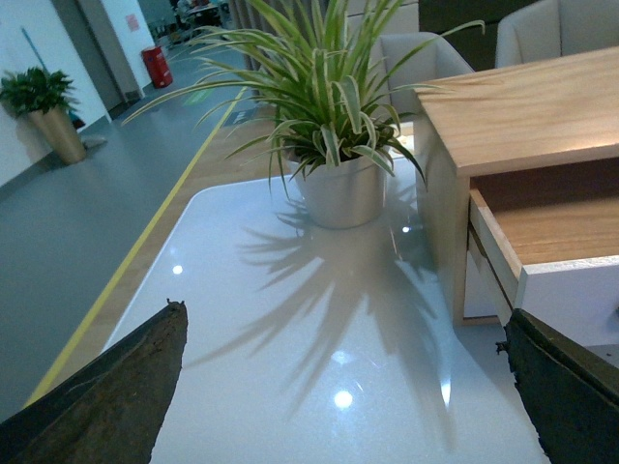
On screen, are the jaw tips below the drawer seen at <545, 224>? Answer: Yes.
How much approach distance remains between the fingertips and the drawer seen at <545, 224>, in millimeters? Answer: Something like 238 millimeters.
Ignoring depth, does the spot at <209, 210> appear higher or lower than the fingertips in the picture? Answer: In the picture, the spot at <209, 210> appears higher than the fingertips.
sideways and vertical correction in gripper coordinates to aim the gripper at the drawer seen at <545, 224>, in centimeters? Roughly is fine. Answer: Move the gripper 21 centimeters to the right and 10 centimeters down.
